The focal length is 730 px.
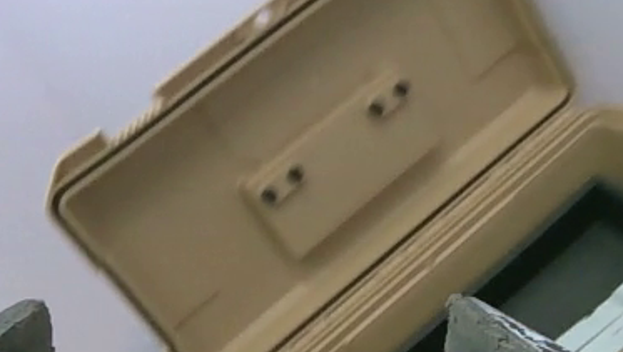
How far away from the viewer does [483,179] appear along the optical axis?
2.211 ft

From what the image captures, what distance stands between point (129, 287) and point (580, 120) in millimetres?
430

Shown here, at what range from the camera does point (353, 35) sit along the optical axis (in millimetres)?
626

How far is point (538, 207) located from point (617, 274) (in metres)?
0.091

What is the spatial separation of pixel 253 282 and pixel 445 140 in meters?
0.220

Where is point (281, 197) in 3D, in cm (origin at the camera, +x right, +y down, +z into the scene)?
(-2.7, 1.9, 61.1)

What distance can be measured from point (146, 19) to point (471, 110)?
405mm

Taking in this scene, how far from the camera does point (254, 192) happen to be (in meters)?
0.602

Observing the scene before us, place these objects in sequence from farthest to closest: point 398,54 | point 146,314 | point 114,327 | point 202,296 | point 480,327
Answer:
1. point 114,327
2. point 398,54
3. point 202,296
4. point 146,314
5. point 480,327

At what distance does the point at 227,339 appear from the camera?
624mm

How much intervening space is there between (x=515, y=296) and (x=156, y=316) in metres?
0.327

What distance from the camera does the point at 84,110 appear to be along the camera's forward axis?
1.009m

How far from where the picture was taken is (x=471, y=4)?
0.681m

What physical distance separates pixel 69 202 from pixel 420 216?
307 mm

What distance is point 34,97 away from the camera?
1008mm

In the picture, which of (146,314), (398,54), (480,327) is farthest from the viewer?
(398,54)

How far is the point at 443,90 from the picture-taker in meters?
0.677

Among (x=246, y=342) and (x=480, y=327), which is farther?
(x=246, y=342)

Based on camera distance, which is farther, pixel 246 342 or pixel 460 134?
pixel 460 134

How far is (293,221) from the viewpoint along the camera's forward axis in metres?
0.620

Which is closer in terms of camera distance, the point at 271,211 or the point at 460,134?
the point at 271,211

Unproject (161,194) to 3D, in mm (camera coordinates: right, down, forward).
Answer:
(-122, 15, 576)

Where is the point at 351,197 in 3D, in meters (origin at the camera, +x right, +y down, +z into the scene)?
(0.033, 0.020, 0.642)
